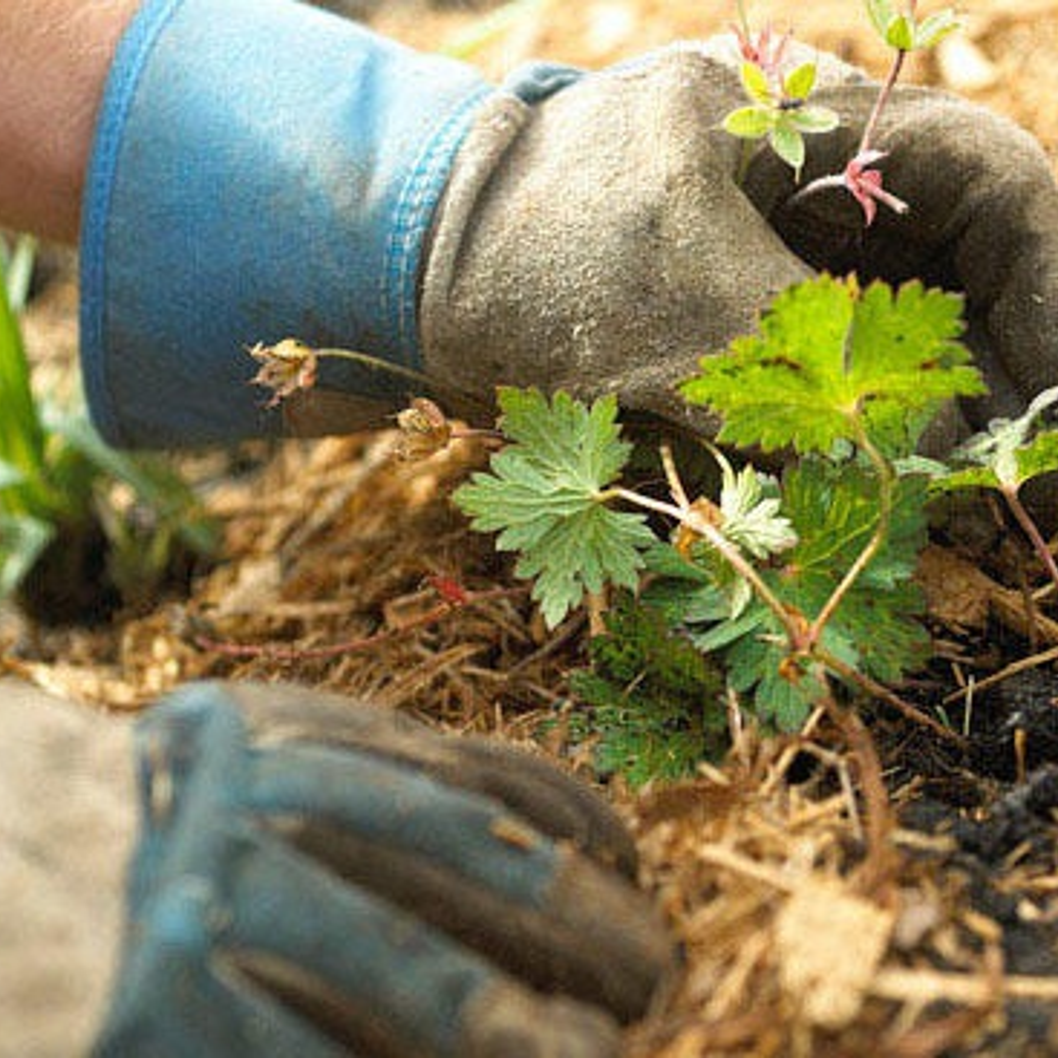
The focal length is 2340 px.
Prompt: For a 0.7 cm opening, is the wood chip near column 828, row 949 narrow enough?
[A] No
[B] Yes
Response: [A] No

Prompt: how long is the reddish stem near column 350, row 644
[A] 11 cm
[B] 7 cm
Response: [B] 7 cm

Prompt: How much distance separates the camera from the wood chip near column 828, row 949?
[A] 20 cm
[B] 37 cm
Response: [B] 37 cm

